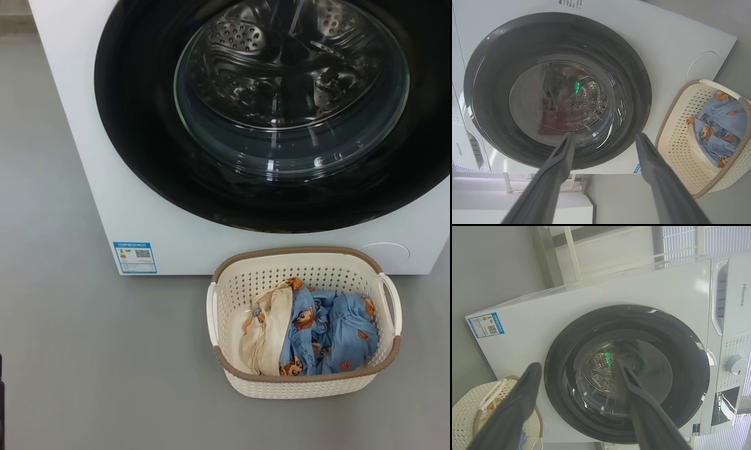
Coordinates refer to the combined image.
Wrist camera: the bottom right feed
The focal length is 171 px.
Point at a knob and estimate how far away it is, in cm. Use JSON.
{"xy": [735, 364], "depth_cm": 46.9}
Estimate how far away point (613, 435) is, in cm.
59.7
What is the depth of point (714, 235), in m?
1.280
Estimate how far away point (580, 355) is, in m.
0.521
